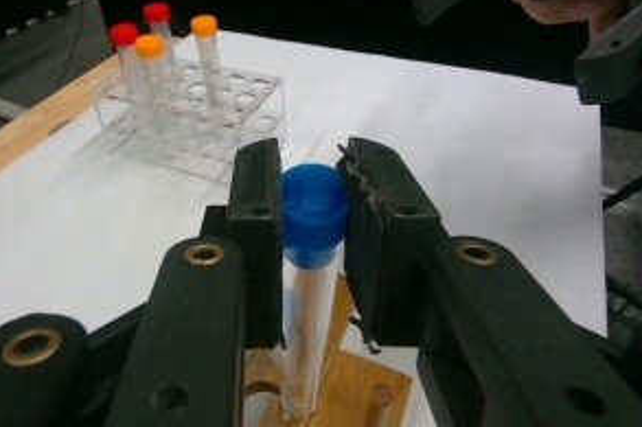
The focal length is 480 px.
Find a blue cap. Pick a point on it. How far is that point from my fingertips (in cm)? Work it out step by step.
Where the fingertips would meet: at (308, 196), depth ~ 11.4 cm
Blue cap: at (314, 189), depth ~ 9.2 cm
Ahead = object depth - fingertip depth = 9.2 - 11.4 = -2.2 cm
Right of the fingertips ~ -0.1 cm
Down from the fingertips ~ -0.3 cm
Total distance = sqrt(ahead**2 + right**2 + down**2) = sqrt((-2.2)**2 + (-0.1)**2 + (-0.3)**2) = 2.2 cm
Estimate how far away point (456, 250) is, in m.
0.070
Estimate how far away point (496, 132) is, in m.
0.451
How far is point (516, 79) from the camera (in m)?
0.520
